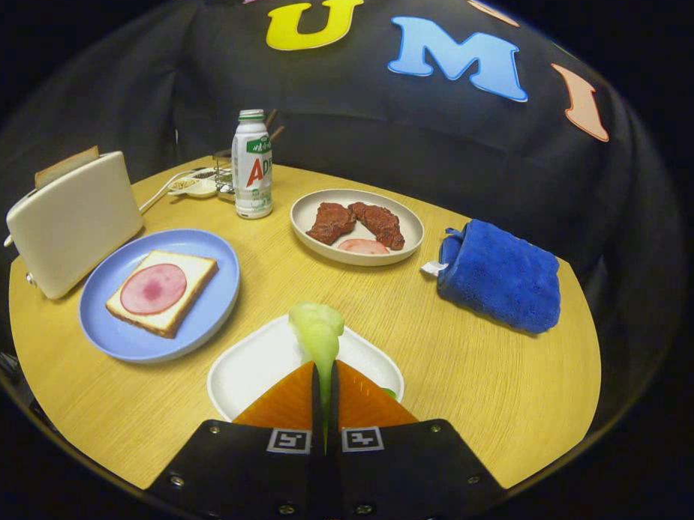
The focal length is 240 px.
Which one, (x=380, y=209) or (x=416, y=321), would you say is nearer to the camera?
(x=416, y=321)

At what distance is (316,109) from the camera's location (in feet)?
1.72

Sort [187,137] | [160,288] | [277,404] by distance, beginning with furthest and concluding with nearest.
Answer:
1. [187,137]
2. [160,288]
3. [277,404]

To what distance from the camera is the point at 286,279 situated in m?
0.28

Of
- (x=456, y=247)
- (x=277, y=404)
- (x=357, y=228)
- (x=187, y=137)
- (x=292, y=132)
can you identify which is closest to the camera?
(x=277, y=404)

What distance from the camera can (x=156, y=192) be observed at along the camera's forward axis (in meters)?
0.43

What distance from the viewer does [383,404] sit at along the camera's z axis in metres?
0.09

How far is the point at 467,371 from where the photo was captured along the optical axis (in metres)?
0.20

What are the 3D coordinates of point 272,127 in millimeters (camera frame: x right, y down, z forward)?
(-208, -455, 585)

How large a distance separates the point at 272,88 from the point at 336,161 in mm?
350

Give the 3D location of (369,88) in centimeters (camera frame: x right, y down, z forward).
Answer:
(7.2, -49.7, 45.2)

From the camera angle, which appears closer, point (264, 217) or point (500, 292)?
point (500, 292)

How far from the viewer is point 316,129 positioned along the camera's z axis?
0.56m

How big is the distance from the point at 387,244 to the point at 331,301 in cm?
13.3

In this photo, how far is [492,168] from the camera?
45.4cm

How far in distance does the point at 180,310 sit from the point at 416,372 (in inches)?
9.51

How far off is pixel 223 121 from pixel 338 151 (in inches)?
17.80

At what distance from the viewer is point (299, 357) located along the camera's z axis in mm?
192

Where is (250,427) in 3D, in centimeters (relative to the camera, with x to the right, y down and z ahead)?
(-3.2, 6.9, 6.0)

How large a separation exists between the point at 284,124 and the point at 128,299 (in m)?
0.64

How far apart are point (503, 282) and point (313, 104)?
25.21 inches

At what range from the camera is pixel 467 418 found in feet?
0.51

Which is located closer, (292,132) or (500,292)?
(500,292)
